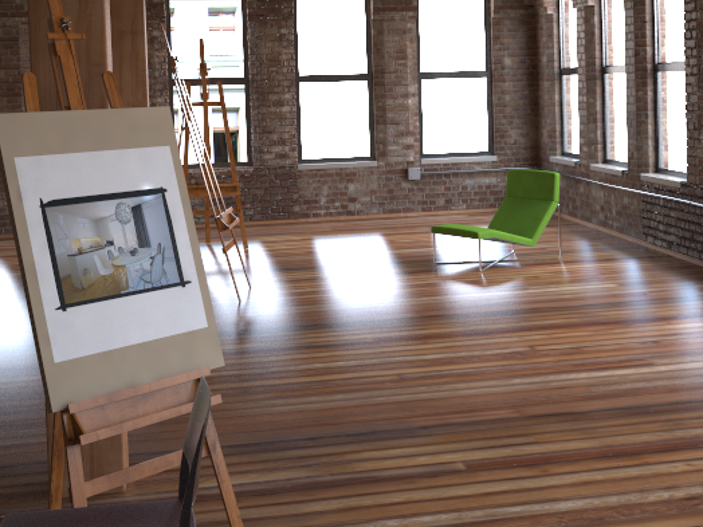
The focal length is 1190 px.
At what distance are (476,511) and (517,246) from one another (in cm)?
712

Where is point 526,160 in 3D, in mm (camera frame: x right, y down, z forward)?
(2164, -1270, 14566)

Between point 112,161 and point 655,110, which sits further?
point 655,110

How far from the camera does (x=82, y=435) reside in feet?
12.5

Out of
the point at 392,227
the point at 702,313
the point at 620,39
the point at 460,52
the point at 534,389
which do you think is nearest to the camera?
the point at 534,389

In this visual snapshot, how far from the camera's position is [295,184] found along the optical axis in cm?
1423

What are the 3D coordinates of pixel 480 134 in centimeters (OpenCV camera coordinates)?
(160, -159, 1460)

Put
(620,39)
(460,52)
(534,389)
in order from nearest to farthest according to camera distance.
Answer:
(534,389), (620,39), (460,52)

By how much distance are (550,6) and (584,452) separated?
9.52m

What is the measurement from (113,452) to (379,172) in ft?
31.5

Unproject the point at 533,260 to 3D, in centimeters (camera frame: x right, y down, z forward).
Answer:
(162, -2, 1056)

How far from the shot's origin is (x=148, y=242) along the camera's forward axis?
165 inches

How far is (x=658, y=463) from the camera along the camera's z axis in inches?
197

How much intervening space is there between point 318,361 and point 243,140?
7.45 meters

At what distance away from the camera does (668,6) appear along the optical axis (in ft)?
34.9

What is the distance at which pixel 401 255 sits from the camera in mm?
11248

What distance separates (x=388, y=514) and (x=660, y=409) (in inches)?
70.8

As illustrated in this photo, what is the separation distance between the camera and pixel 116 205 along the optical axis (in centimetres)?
412

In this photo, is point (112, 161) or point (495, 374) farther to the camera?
point (495, 374)

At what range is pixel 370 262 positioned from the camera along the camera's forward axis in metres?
10.9

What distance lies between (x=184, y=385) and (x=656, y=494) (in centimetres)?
187

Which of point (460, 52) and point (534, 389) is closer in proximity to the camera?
point (534, 389)

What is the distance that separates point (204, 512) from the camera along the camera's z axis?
4.76m
